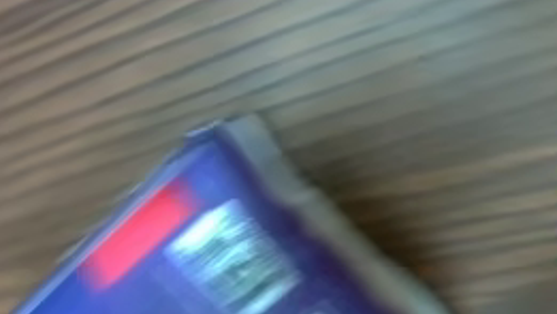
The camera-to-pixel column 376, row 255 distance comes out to 10.3 inches.
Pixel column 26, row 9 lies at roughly 10.9 inches from the camera.
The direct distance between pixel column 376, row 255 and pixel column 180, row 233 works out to 3.7 inches.
